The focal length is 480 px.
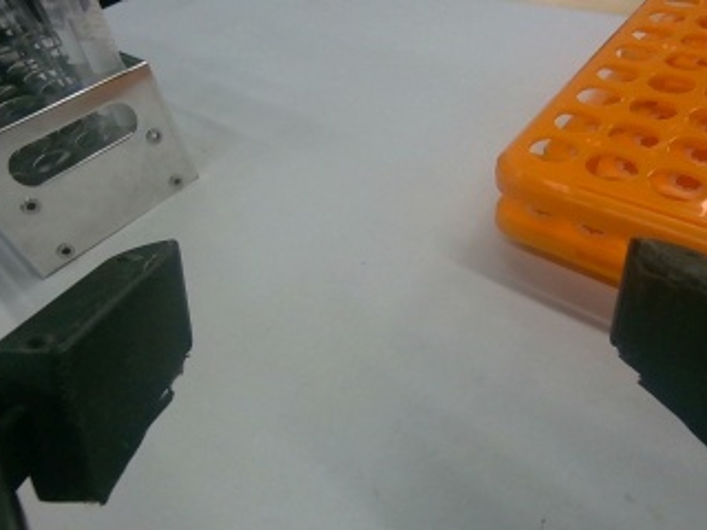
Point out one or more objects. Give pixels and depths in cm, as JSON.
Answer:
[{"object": "metal rack", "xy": [65, 155], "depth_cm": 24.5}]

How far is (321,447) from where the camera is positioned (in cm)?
16.8

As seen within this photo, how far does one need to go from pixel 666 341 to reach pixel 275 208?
0.706 ft

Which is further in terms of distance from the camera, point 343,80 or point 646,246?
point 343,80

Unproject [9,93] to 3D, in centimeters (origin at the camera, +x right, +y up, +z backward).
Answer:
(-16.9, 8.4, -23.9)

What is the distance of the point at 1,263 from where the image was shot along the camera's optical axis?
0.270 metres

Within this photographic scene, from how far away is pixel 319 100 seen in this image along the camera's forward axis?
0.340 meters

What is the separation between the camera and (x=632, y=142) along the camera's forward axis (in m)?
0.184

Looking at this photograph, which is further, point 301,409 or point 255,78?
point 255,78

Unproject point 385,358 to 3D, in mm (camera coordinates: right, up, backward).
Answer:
(13, -37, -188)

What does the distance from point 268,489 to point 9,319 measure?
0.167 meters

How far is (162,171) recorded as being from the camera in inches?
10.91

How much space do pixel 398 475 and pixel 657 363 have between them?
10.0cm

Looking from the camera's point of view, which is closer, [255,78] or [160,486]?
[160,486]

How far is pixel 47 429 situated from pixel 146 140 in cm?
23.0

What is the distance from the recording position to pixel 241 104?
1.163 ft

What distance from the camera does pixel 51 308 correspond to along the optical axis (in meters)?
0.070

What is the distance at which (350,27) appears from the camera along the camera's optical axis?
1.385 feet
